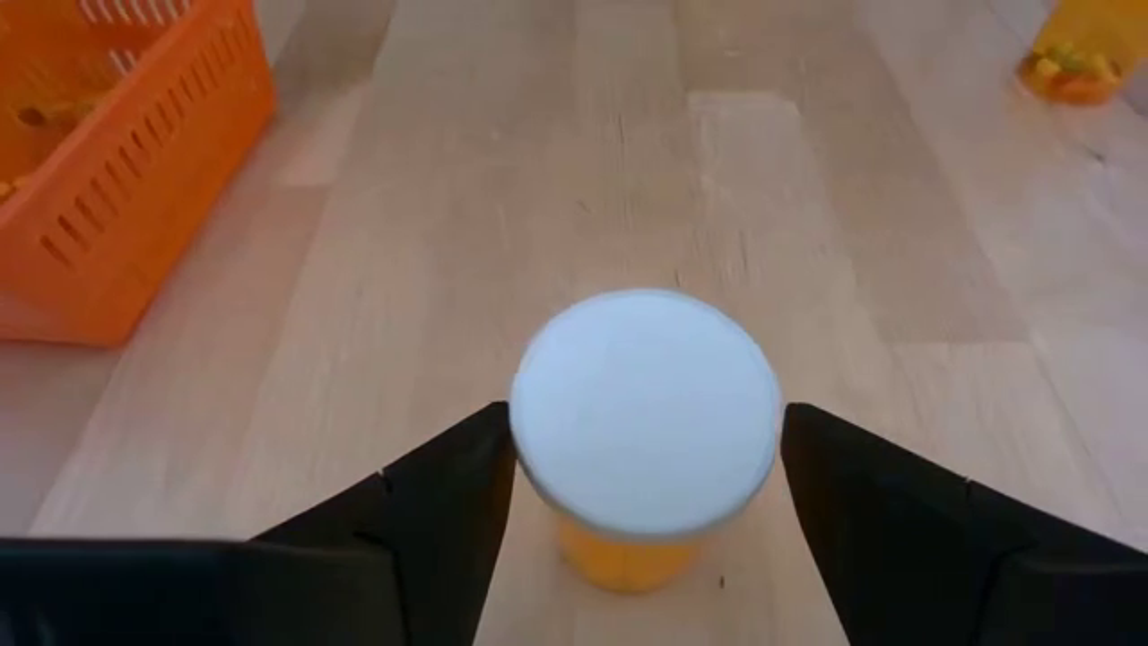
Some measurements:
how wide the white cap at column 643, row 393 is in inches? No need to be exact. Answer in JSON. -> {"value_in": 2}
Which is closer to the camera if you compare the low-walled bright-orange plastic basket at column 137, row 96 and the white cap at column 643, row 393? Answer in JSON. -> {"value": "white cap"}
